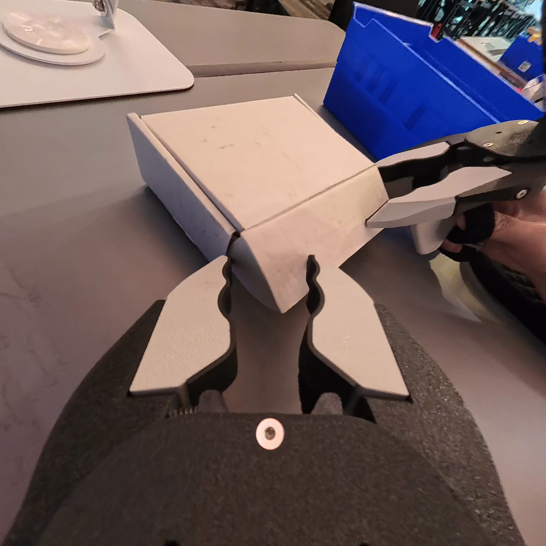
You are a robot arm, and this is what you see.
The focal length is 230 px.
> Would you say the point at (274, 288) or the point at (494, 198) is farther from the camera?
The point at (494, 198) is more distant.
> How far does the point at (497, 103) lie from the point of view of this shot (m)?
Estimated at 0.343 m.
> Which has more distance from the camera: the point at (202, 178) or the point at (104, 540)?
That's the point at (202, 178).
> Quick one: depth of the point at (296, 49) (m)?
Approximately 0.416 m.
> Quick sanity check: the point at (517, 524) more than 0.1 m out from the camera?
Yes
